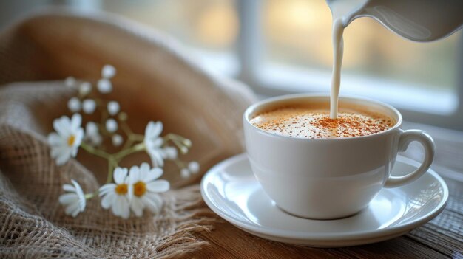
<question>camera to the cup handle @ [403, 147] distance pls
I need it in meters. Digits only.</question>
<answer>0.491</answer>
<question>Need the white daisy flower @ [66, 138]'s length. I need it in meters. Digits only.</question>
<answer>0.038</answer>
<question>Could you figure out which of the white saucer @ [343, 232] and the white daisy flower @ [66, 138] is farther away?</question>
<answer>white daisy flower</answer>
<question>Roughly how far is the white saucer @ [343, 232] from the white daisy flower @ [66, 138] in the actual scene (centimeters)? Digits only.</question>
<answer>21.5</answer>
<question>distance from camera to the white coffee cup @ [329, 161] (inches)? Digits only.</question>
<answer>18.3</answer>
